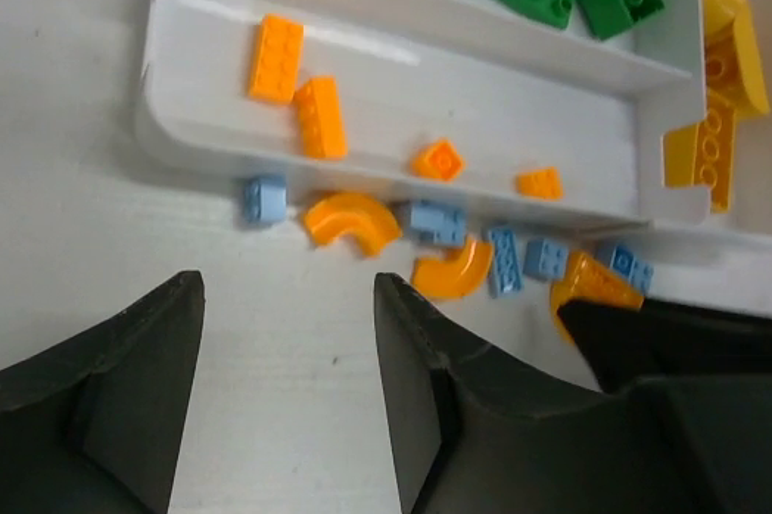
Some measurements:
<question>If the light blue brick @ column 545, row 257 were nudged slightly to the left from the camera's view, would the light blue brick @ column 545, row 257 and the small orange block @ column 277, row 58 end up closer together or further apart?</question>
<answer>Closer together.</answer>
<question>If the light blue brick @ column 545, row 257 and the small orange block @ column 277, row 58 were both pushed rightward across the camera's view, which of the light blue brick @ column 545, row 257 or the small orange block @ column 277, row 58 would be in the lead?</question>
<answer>The light blue brick.</answer>
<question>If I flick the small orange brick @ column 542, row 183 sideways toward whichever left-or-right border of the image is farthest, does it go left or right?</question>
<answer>Left.</answer>
